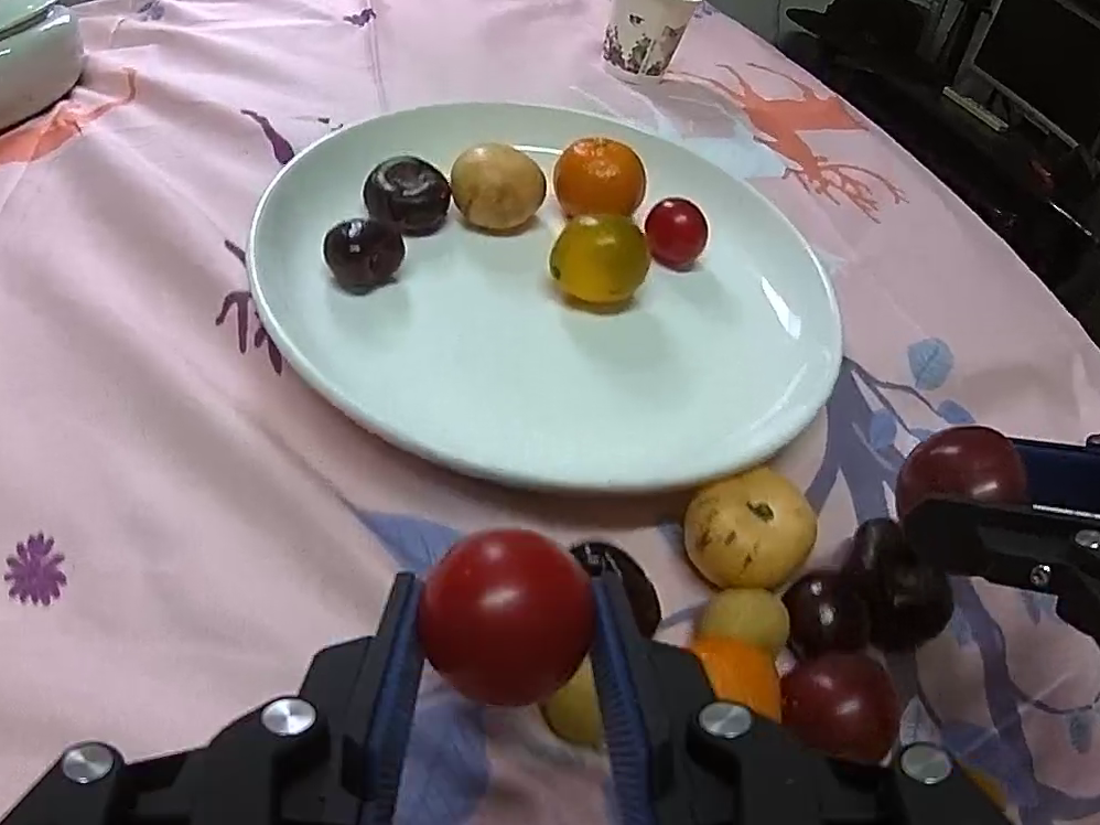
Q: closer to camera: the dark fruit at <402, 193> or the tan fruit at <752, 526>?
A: The tan fruit.
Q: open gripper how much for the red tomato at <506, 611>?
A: 2.9 cm.
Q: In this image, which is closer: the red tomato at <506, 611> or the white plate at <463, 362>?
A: The red tomato.
